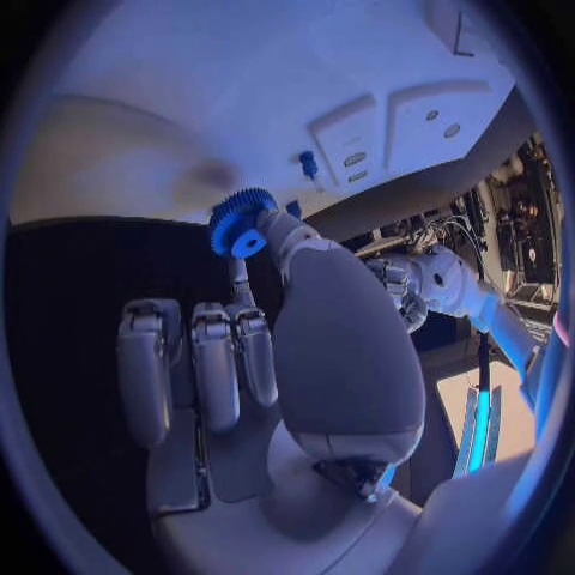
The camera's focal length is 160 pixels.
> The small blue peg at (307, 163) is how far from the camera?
It's 5.1 in away.
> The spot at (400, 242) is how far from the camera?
It's 49.2 in away.
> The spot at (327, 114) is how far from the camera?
It's 3.5 in away.
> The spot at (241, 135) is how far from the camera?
It's 3.6 in away.
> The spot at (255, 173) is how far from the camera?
It's 5.4 in away.
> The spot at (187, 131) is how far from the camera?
It's 2.8 in away.
